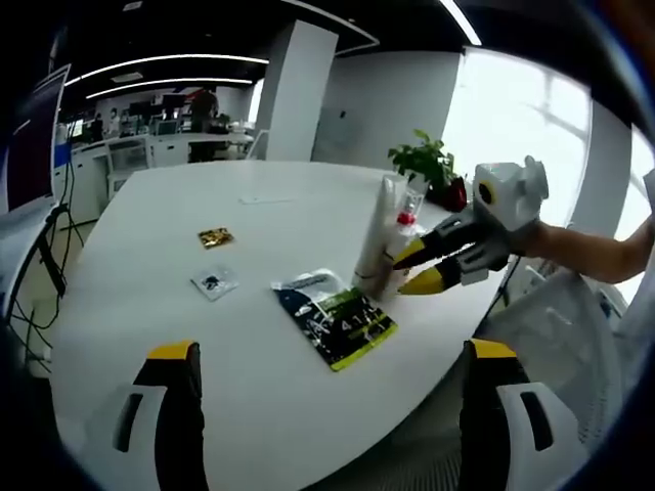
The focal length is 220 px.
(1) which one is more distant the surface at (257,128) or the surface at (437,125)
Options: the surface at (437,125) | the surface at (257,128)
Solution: the surface at (257,128)
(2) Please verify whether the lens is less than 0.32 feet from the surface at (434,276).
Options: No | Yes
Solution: No
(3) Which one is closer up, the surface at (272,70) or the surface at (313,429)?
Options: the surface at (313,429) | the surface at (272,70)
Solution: the surface at (313,429)
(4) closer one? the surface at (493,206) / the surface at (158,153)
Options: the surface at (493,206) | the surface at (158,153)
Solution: the surface at (493,206)
